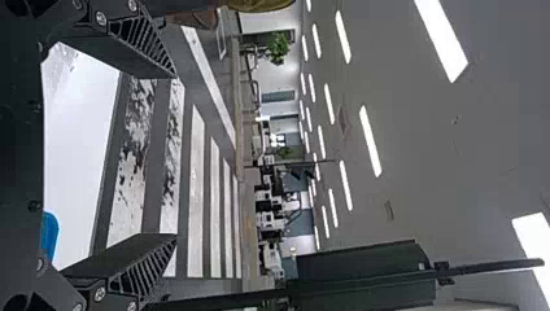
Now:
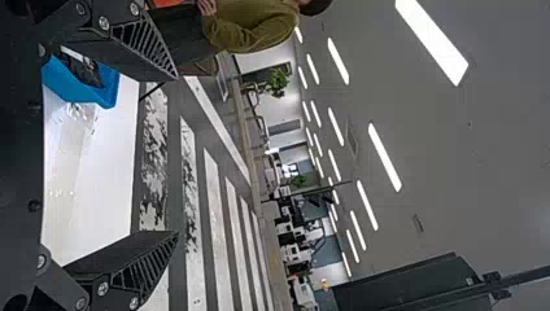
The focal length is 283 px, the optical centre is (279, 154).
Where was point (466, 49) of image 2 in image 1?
[468, 49]
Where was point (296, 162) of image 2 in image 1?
[284, 133]
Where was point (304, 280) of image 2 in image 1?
[274, 246]
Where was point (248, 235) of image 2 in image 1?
[226, 197]
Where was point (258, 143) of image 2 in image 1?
[250, 108]
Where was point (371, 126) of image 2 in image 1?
[363, 109]
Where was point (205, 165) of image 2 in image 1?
[192, 122]
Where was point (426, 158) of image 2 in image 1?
[409, 149]
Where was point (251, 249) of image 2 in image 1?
[227, 210]
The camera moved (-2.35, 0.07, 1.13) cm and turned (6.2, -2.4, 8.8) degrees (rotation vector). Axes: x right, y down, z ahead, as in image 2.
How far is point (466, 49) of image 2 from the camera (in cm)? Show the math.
Match in image 1: (468, 49)
Lens distortion: small
Without the rotation = (468, 49) rotated by (-6.2, 2.4, -8.8) degrees = (462, 52)
Disparity in x = 462 − 466 = -4 px, too small to triangulate
Depth ≈ 234.1 cm
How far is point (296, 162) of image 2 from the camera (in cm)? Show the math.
Match in image 1: (284, 133)
Lens distortion: small
Without the rotation = (284, 133) rotated by (-6.2, 2.4, -8.8) degrees = (295, 162)
Disparity in x = 295 − 296 = -1 px, too small to triangulate
Depth ≈ 846.0 cm
